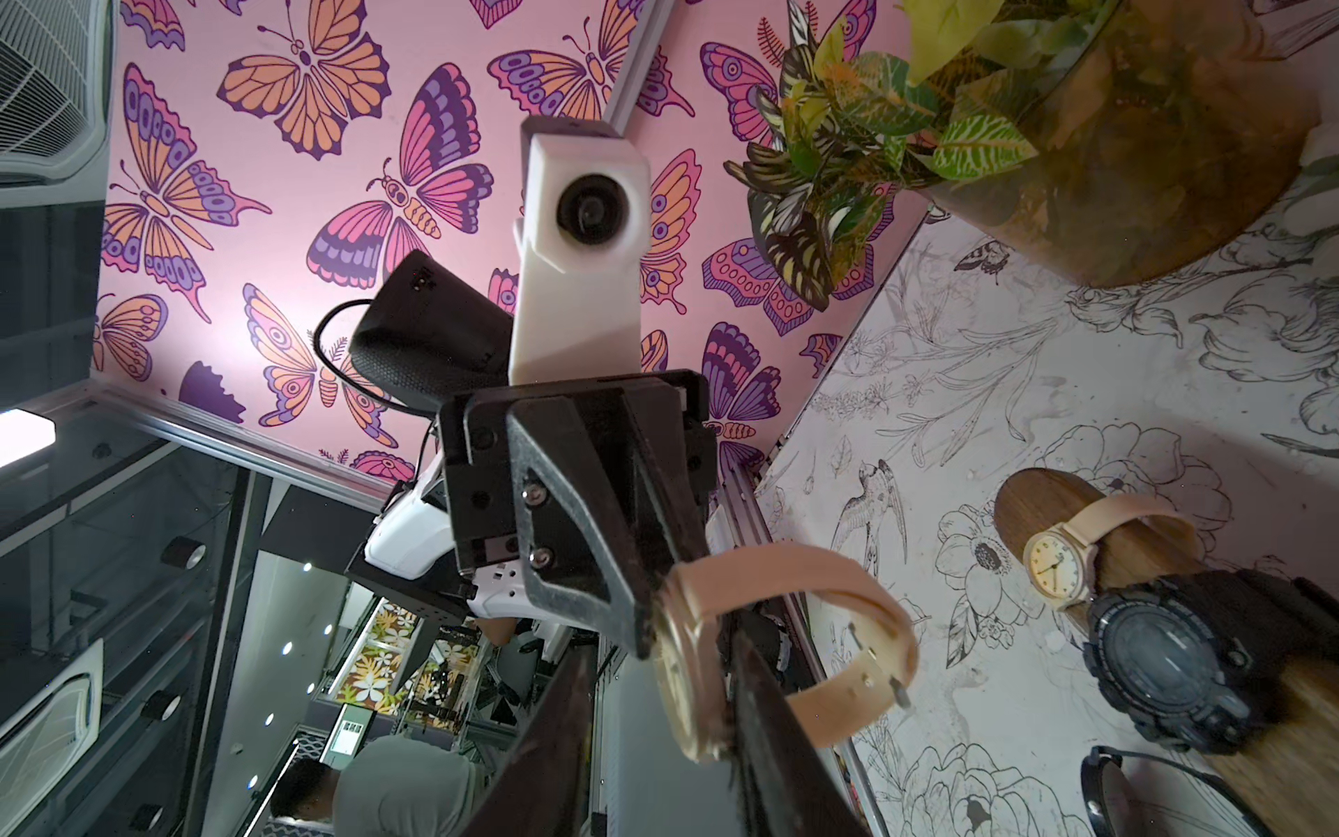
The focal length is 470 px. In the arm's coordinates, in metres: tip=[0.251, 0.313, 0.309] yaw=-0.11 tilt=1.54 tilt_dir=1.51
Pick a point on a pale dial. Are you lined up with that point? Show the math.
Pale dial: pixel (1052, 568)
Spot straight below the gripper: (667, 681)
Gap right in the image ≈ 0.014 m
Gap up in the image ≈ 0.108 m
Image right, in the arm's axes = (cos(yaw), sin(yaw)) = (cos(-0.11), sin(-0.11)) = (0.994, -0.110)
Image up, in the arm's axes = (-sin(yaw), cos(yaw)) = (0.110, 0.994)
Move = gap right × image right + gap up × image up = 0.014 × (0.994, -0.110) + 0.108 × (0.110, 0.994) = (0.026, 0.106) m
Goal = tip + move = (0.251, 0.313) + (0.026, 0.106) = (0.277, 0.419) m
Length of the move = √(0.026² + 0.106²) = 0.109 m
Lined up (within 0.02 m)? 0.109 ≥ 0.02, so no
